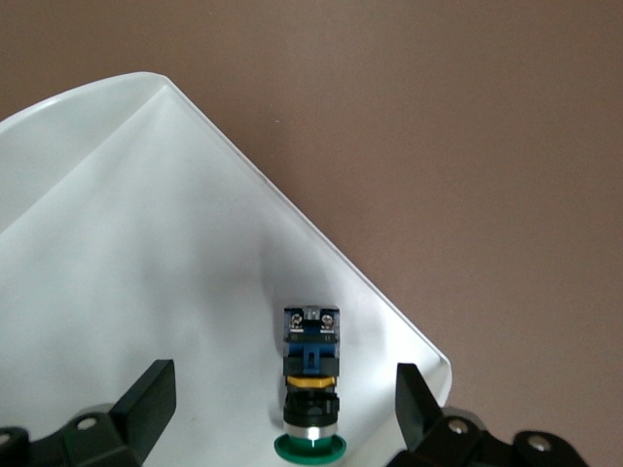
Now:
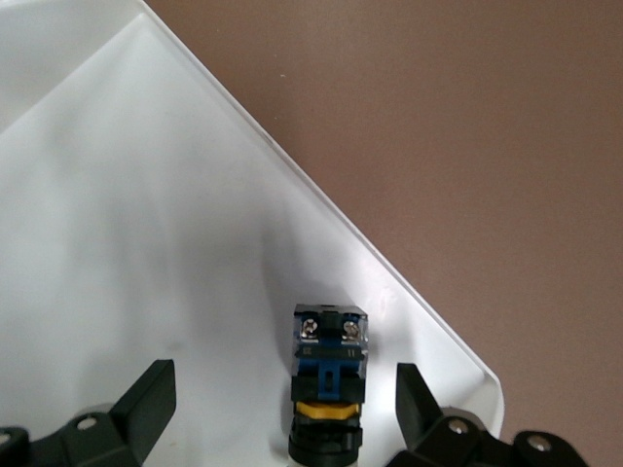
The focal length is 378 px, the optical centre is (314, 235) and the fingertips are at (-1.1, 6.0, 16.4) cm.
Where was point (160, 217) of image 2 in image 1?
[178, 242]
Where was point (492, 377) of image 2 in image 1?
[445, 360]
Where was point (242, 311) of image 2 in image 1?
[246, 312]
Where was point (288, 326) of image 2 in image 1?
[281, 320]
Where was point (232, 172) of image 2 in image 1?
[236, 204]
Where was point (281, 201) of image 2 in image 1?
[275, 226]
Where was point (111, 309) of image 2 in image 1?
[142, 315]
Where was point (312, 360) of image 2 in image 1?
[299, 344]
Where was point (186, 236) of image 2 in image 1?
[199, 256]
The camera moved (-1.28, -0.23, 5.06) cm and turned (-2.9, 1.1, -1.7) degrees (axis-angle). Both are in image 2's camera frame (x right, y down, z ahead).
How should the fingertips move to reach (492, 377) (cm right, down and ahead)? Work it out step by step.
In image 1: (445, 360)
Lens distortion: small
Corrected for the turn = (445, 360) rotated by (2.9, -1.1, 1.7) degrees = (432, 342)
Parallax in x = 432 - 492 = -60 px
Pixels from centre = 432 - 314 = 118 px
Depth = (focal length * move right - pixels from centre * move ahead) / parallax = (378 * (-1.28) - 118 * 5.06) / (-60) = (-483.84 - 597.08) / (-60) = -1080.92 / (-60) = 18.0 cm
Right of the camera = (x - centre x) * depth / focal length = (492 - 314) * 18.0 / 378 = 8.5 cm
Down from the camera = (y - centre y) * depth / focal length = (377 - 235) * 18.0 / 378 = 6.8 cm
Offset = (right, down, depth) - fingertips = (8.5, 6.8, 18.0) - (-1.1, 6.0, 16.4) = (9.6, 0.8, 1.6) cm
Would the fingertips close on that exact spot? no
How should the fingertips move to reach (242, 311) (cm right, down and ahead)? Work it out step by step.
In image 1: (246, 312)
Lens distortion: small
Corrected for the turn = (246, 312) rotated by (2.9, -1.1, 1.7) degrees = (237, 290)
Parallax in y = 290 - 311 = -21 px
Pixels from centre = 290 - 235 = 55 px
Depth = (focal length * move down - pixels from centre * move ahead) / parallax = (378 * (-0.23) - 55 * 5.06) / (-21) = (-86.94 - 278.3) / (-21) = -365.24 / (-21) = 17.4 cm
Right of the camera = (x - centre x) * depth / focal length = (242 - 314) * 17.4 / 378 = -3.3 cm
Down from the camera = (y - centre y) * depth / focal length = (311 - 235) * 17.4 / 378 = 3.5 cm
Offset = (right, down, depth) - fingertips = (-3.3, 3.5, 17.4) - (-1.1, 6.0, 16.4) = (-2.2, -2.5, 1.0) cm
Would the fingertips close on that exact spot? no
